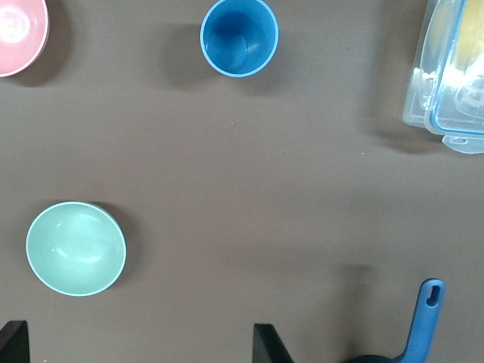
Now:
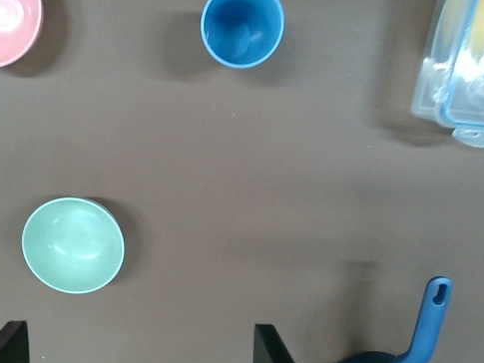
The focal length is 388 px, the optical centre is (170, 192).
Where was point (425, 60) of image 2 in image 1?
[415, 70]
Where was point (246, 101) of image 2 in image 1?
[244, 109]
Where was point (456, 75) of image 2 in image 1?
[444, 84]
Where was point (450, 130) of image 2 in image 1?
[440, 136]
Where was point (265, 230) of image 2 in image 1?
[263, 235]
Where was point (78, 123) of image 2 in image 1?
[81, 130]
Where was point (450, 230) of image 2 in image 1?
[443, 235]
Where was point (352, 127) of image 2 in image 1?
[346, 134]
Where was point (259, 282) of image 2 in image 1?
[258, 286]
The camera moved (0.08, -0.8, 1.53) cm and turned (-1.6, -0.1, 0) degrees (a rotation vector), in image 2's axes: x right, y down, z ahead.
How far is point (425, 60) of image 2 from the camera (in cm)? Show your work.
Same point in image 1: (415, 70)
Lens distortion: small
With the camera's turn undone = (415, 70) rotated by (1.6, 0.1, 0) degrees = (418, 58)
Parallax in x = 418 - 425 = -7 px, too small to triangulate
Depth by eye ~ 48.1 cm
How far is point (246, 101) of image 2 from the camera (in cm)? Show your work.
Same point in image 1: (244, 109)
Lens distortion: small
With the camera's turn undone = (244, 109) rotated by (1.6, 0.1, 0) degrees = (245, 98)
Parallax in y = 98 - 101 = -3 px, too small to triangulate
Depth by eye ~ 50.6 cm
